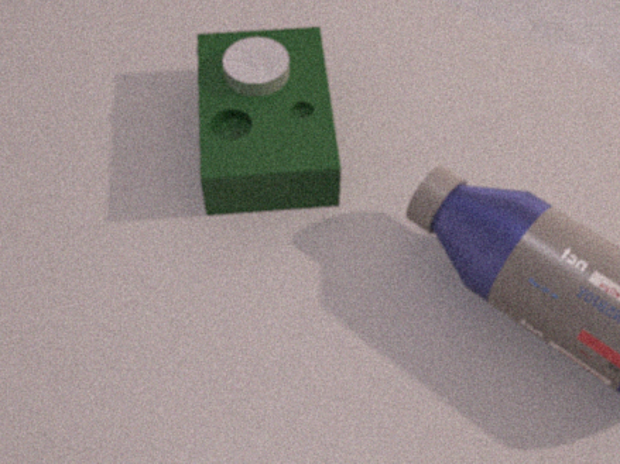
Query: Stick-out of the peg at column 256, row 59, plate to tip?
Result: 0.4 in
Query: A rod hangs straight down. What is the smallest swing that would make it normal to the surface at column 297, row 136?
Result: 0°
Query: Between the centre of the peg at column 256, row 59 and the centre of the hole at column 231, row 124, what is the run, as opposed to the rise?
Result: 1.5 in
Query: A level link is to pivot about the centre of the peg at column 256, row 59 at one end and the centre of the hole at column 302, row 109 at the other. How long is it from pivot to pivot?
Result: 1.4 in
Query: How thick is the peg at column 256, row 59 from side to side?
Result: 1.3 in
